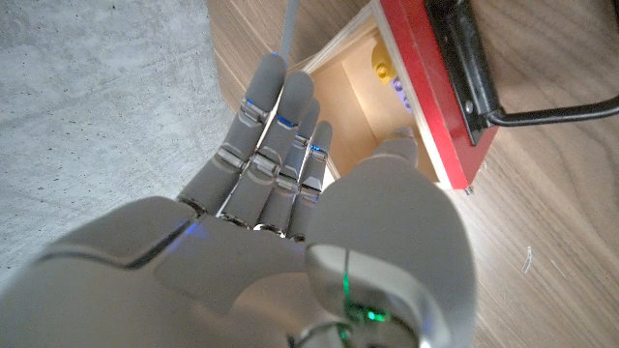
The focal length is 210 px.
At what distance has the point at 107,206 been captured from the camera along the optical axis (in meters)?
0.741

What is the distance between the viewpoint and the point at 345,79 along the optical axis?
24.1cm

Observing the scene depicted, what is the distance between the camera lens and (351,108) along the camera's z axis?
0.243 metres

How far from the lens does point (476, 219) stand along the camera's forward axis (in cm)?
23.5

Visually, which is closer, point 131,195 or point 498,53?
point 498,53

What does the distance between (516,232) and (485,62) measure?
17.0 centimetres

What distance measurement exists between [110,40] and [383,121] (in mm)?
476

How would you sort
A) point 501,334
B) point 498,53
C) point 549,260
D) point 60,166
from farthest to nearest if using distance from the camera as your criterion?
1. point 60,166
2. point 501,334
3. point 549,260
4. point 498,53

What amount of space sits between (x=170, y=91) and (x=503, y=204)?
2.210 ft

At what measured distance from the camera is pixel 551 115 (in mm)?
113

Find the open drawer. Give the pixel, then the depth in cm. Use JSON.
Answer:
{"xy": [353, 87], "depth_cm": 24.7}

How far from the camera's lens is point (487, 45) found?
0.153 meters

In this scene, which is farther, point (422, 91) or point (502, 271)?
point (502, 271)

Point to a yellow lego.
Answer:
(384, 66)

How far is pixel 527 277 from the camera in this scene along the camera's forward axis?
226mm

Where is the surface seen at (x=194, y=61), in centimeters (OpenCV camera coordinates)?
(-27.0, -26.6, 52.4)

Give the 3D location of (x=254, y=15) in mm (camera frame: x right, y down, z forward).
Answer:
(-79, -237, 336)

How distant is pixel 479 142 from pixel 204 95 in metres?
0.682

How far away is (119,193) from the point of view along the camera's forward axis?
0.731m
